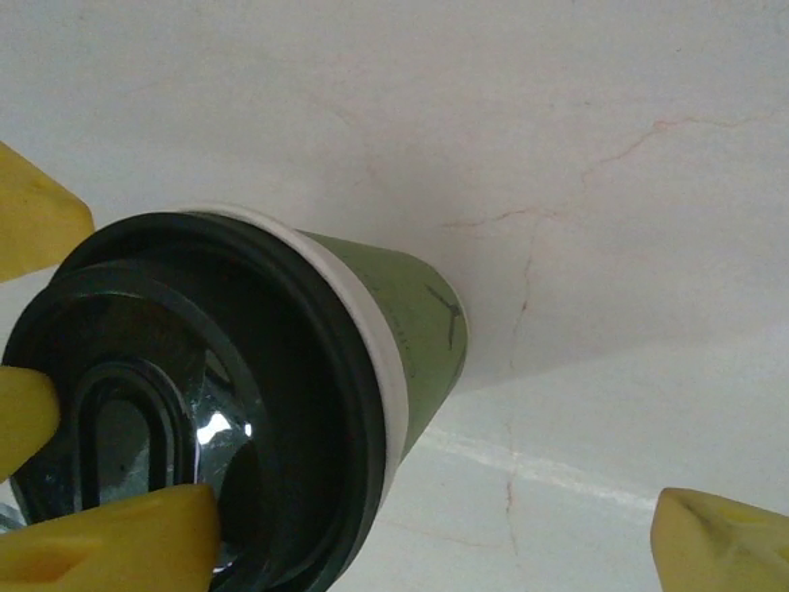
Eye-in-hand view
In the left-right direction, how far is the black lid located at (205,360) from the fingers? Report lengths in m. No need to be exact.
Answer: 0.04 m left
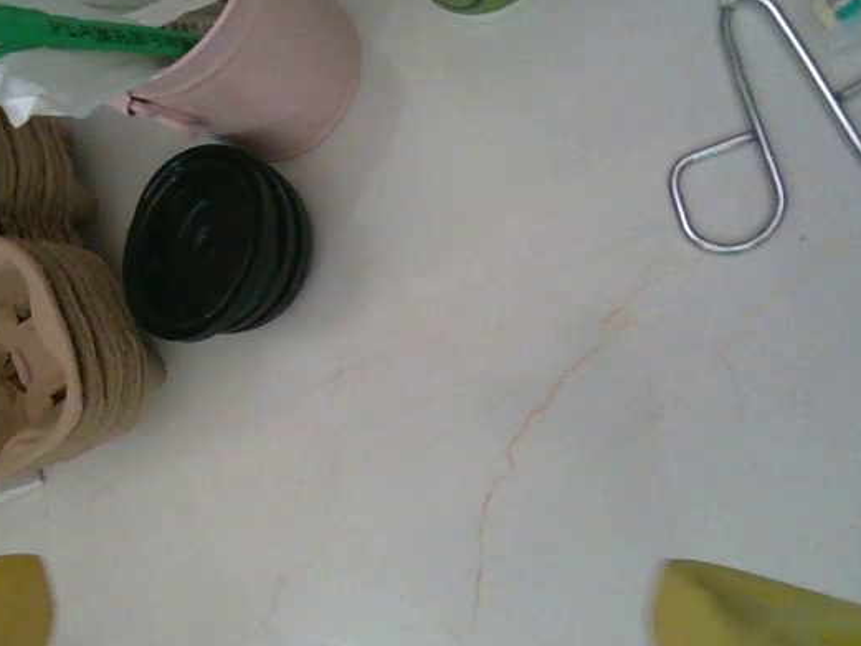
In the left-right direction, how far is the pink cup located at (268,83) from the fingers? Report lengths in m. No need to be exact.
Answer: 0.03 m left
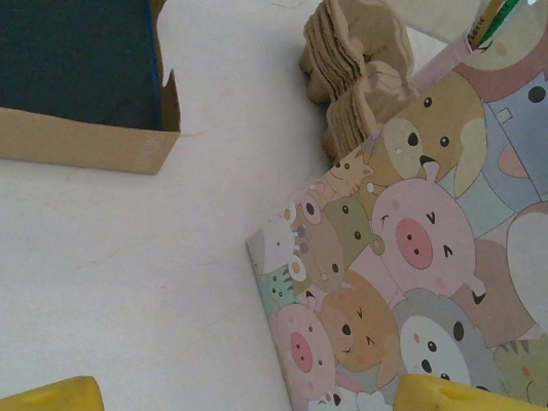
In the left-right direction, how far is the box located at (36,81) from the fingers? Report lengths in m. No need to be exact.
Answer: 0.15 m left
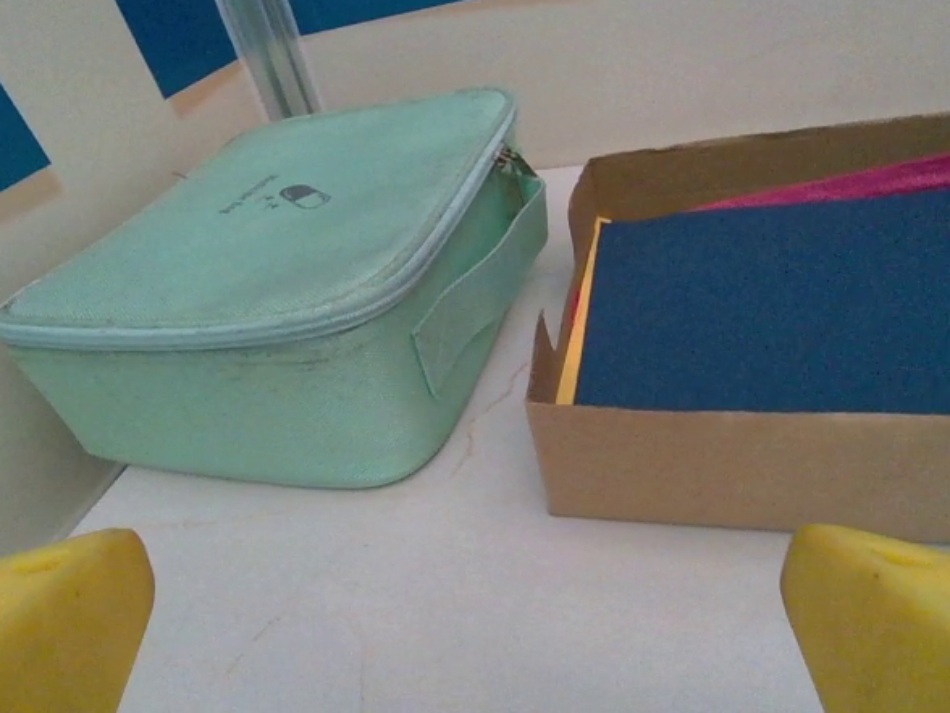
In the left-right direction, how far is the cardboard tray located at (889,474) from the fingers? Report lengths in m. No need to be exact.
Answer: 0.13 m right
